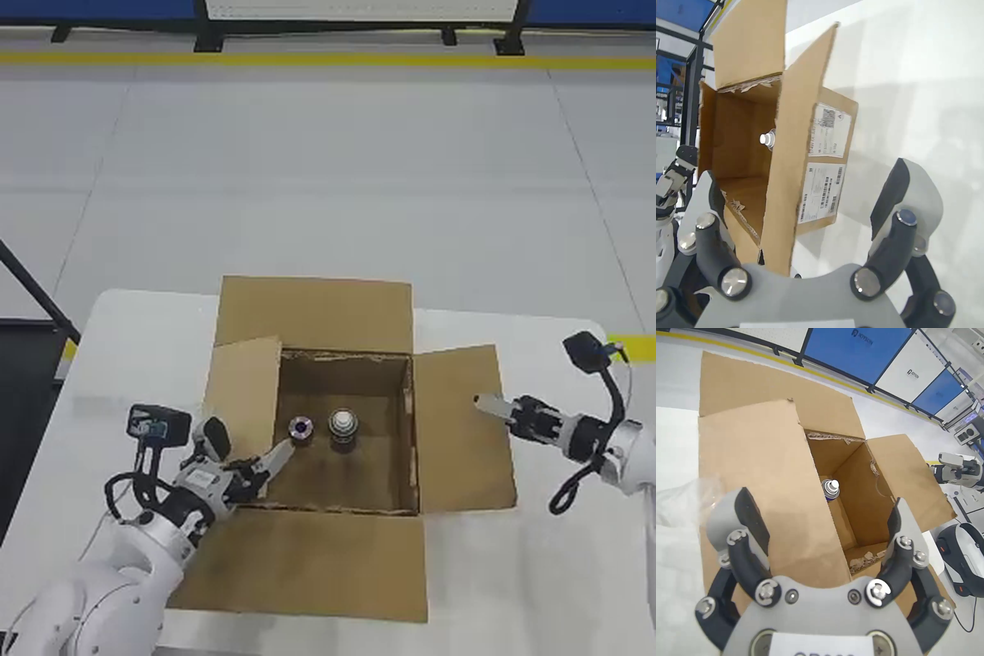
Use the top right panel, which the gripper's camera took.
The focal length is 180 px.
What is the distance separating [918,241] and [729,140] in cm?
47.1

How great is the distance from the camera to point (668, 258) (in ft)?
1.400

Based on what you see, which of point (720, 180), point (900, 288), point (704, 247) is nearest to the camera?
point (704, 247)

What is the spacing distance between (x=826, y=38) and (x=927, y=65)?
0.672 ft

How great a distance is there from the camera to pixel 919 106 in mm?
247

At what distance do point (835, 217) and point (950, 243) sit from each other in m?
0.178

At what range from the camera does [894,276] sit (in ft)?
0.214

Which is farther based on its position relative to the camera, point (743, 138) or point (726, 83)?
point (743, 138)

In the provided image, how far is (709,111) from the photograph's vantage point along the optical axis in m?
0.383

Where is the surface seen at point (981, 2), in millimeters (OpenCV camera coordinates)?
(197, -193, 187)

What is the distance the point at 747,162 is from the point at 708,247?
1.506 feet

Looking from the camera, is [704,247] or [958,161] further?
[958,161]

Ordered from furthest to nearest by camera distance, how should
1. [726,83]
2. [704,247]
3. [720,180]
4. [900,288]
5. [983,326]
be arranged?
[720,180] > [726,83] > [900,288] > [983,326] > [704,247]

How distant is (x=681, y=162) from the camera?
366 millimetres

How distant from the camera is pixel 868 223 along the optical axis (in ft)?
1.009

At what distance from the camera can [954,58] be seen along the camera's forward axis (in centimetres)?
21.4

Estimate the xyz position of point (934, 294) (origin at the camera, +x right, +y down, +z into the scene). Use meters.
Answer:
(0.043, 0.050, 0.069)

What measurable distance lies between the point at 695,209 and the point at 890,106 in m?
0.278

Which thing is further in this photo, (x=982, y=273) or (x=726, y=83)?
(x=726, y=83)

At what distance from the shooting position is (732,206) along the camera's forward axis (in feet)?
1.115

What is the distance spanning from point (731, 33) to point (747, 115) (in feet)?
0.681

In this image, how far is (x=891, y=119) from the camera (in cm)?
27.6

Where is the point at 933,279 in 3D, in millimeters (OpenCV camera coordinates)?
(47, 48, 76)
